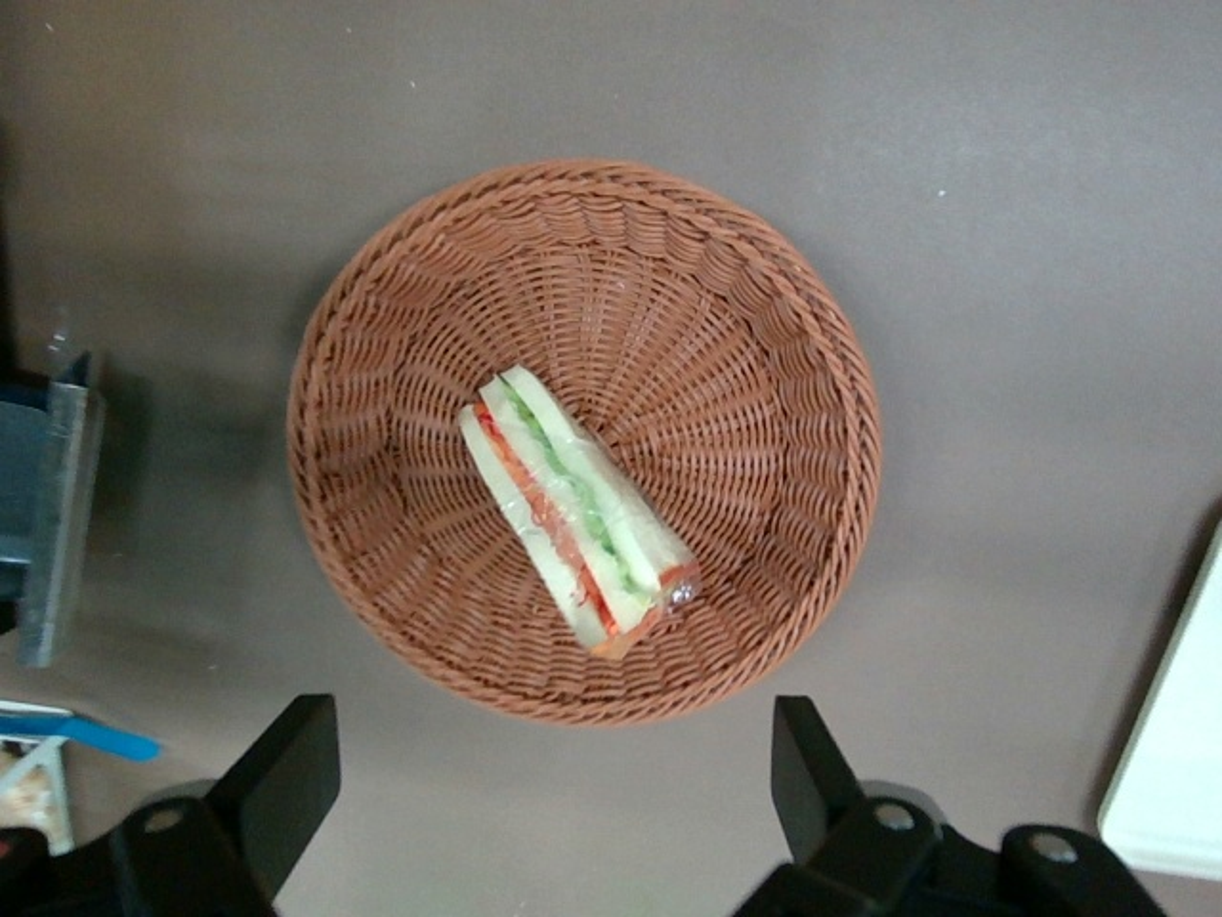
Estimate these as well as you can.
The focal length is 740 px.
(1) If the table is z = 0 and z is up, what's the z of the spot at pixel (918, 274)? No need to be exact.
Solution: 0 cm
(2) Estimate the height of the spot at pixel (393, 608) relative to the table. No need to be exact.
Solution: 4 cm
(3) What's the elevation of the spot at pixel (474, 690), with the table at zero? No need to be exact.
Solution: 5 cm
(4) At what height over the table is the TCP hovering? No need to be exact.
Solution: 26 cm
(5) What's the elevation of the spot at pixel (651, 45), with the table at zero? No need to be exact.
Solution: 0 cm
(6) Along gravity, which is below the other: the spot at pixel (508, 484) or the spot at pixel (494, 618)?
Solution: the spot at pixel (494, 618)
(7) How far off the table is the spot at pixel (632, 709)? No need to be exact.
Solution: 5 cm
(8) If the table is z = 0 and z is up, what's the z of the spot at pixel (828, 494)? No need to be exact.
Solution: 4 cm
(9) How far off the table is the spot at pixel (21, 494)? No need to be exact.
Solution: 7 cm
